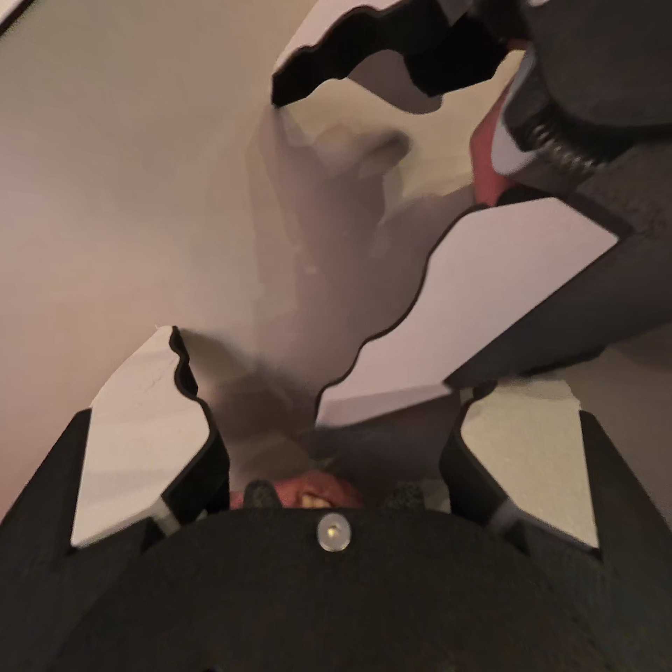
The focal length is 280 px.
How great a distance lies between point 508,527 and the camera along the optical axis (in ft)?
0.186

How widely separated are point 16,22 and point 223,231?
154 mm

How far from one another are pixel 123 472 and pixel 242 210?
4.65 inches

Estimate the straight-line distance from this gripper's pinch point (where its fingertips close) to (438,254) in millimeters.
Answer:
80

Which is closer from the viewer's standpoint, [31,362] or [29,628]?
[29,628]

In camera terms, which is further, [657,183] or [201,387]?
[201,387]

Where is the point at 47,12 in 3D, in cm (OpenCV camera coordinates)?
(-14.8, -16.6, 14.5)

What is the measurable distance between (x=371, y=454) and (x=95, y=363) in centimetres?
13.5

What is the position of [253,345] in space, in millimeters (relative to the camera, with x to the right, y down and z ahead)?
(-39, 4, 132)

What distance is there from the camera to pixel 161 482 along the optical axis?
60 millimetres

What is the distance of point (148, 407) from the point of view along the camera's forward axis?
0.078m

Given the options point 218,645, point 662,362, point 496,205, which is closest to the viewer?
point 218,645

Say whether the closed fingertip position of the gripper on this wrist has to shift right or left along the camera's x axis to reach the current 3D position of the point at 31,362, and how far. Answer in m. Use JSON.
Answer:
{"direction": "left", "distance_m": 0.142}

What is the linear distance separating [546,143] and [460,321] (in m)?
0.038

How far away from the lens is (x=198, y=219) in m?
0.137

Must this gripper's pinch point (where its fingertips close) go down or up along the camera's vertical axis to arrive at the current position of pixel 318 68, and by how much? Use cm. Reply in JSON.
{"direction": "up", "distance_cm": 9.2}

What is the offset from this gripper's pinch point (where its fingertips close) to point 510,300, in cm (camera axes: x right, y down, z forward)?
(3.5, 0.3, -8.6)

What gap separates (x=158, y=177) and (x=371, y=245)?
0.110 metres

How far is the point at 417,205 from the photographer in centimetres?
13.8

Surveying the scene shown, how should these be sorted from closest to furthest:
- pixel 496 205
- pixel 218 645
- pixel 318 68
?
1. pixel 218 645
2. pixel 496 205
3. pixel 318 68

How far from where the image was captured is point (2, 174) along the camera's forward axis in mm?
138

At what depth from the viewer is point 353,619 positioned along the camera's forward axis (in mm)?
40

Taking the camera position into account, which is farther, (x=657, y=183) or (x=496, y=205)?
(x=496, y=205)

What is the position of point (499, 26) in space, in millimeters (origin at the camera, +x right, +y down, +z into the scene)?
(38, -73, 66)

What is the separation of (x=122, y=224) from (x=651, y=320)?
7.32 inches

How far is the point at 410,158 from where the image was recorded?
0.457 ft

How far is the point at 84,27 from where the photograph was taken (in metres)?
0.144
